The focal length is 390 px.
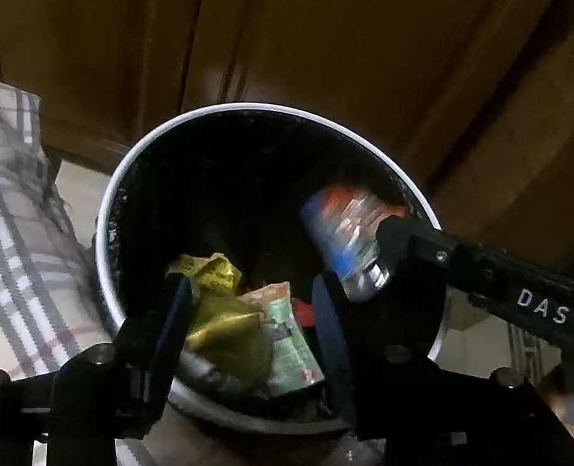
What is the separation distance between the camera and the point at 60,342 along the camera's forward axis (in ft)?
0.481

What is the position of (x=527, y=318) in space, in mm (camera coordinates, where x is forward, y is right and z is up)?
(117, 86, -33)

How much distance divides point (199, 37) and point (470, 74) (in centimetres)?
40.3

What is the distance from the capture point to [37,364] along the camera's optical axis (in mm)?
142

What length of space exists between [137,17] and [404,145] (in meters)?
0.468

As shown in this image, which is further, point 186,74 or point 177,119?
point 186,74

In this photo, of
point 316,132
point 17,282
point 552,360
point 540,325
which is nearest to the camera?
point 540,325

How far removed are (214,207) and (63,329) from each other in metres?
0.160

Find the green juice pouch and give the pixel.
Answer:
(293,350)

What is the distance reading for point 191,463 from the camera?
0.479ft

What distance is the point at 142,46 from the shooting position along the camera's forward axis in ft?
1.666

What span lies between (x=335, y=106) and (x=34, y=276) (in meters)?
0.510

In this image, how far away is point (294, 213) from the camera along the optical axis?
312mm

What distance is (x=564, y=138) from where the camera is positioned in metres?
0.449

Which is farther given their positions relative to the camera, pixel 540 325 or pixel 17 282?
pixel 17 282

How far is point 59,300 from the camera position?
15.6 cm

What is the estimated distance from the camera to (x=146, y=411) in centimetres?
7.7

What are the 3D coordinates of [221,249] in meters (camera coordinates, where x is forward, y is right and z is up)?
(0.315, -0.053, -0.014)
